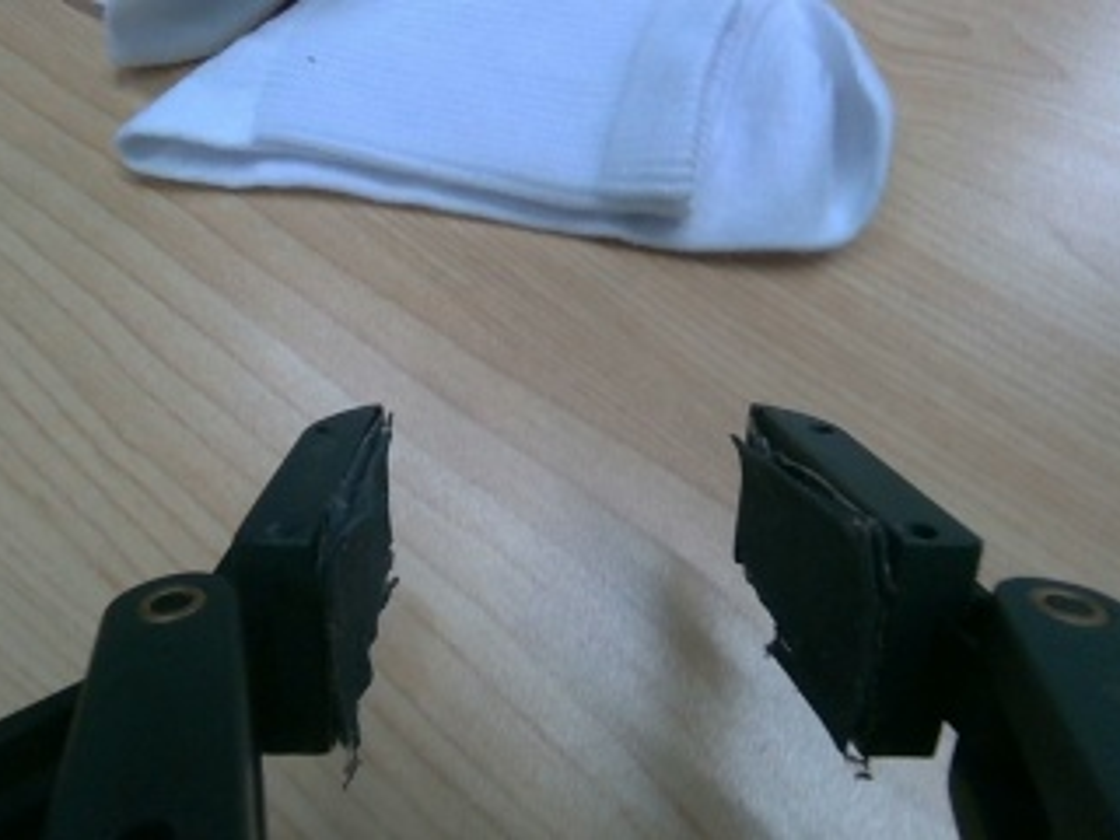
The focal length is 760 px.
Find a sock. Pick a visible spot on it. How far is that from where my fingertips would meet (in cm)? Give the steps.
Where the fingertips would meet: at (559, 463), depth ≈ 11.2 cm
Sock: at (656, 124), depth ≈ 16.7 cm
Ahead = object depth - fingertip depth = 16.7 - 11.2 = 5.5 cm
Right of the fingertips ≈ 2.6 cm
Down from the fingertips ≈ -7.1 cm
Distance = √(ahead² + right² + down²) = √(5.5² + 2.6² + (-7.1)²) = 9.3 cm
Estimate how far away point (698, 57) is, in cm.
16.9
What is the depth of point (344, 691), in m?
0.076
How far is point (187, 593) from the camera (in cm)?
6.8
